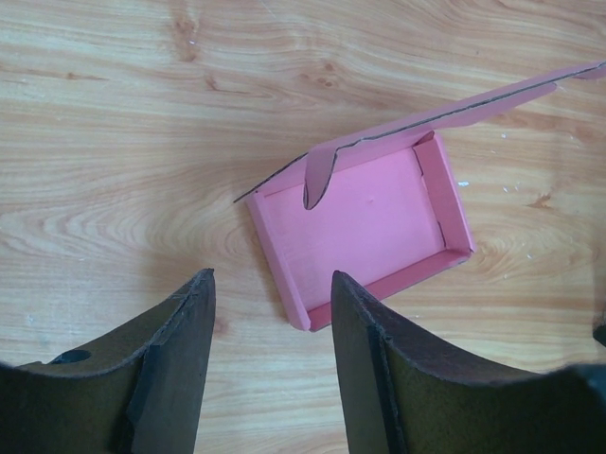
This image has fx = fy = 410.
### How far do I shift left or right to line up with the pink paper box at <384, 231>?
Right 7.3 cm

